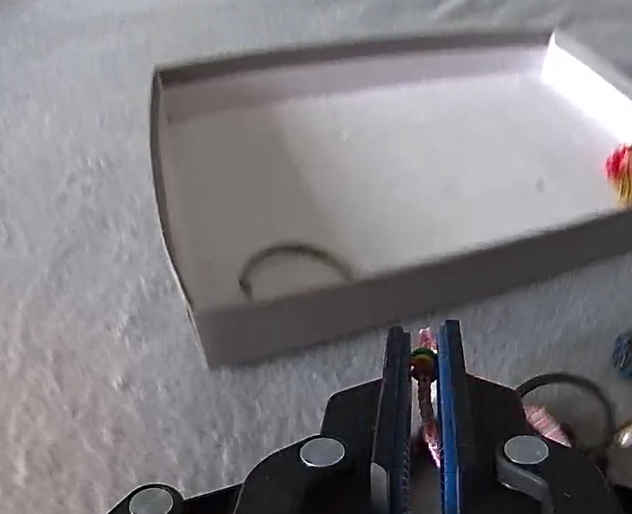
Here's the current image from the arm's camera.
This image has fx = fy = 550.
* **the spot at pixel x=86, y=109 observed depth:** 34.1 centimeters
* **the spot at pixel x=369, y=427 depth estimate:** 8.7 centimeters
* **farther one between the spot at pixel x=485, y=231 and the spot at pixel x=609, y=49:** The spot at pixel x=609, y=49
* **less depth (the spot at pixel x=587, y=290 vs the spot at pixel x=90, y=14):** The spot at pixel x=587, y=290
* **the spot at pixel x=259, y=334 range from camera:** 19.4 centimeters
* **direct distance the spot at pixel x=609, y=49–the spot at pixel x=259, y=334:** 45.6 centimeters
